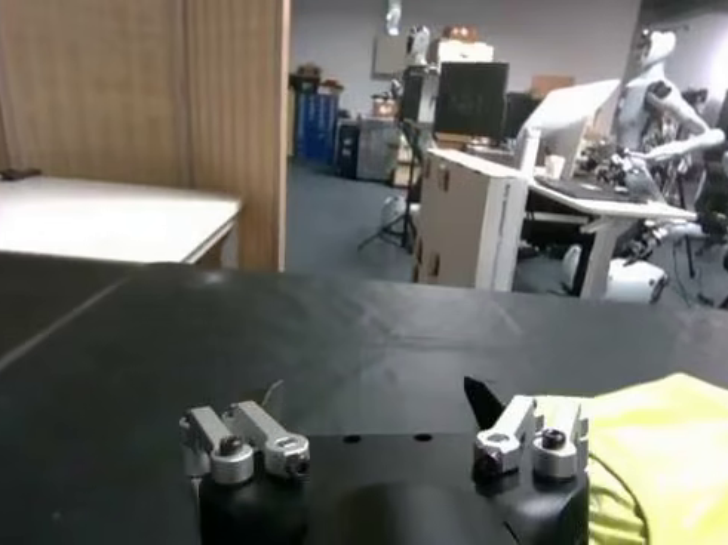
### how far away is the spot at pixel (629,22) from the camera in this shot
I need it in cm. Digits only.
696.4

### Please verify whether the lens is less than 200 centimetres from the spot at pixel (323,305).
Yes.

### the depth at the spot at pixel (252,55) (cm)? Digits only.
114.3

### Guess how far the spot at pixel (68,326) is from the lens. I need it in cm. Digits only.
51.8

